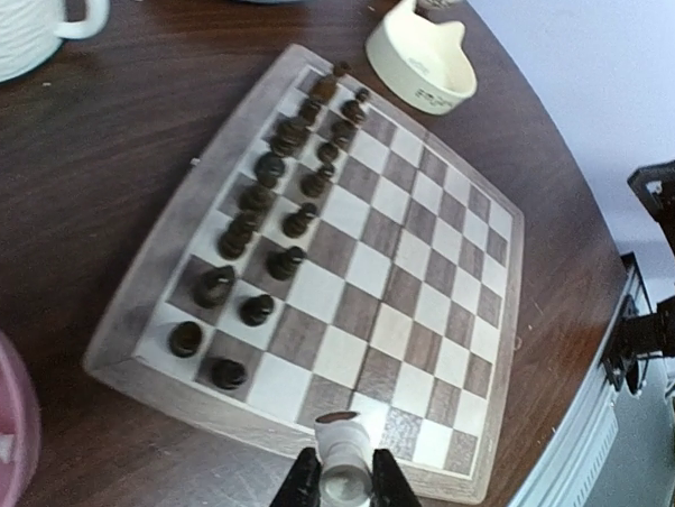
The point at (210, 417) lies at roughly 17.2 centimeters from the camera.
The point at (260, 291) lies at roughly 20.8 centimeters from the camera.
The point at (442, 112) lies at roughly 38.8 centimeters from the camera.
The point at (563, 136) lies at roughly 62.9 centimeters from the camera.
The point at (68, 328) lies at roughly 17.1 centimeters from the camera.
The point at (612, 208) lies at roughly 59.6 centimeters from the camera.
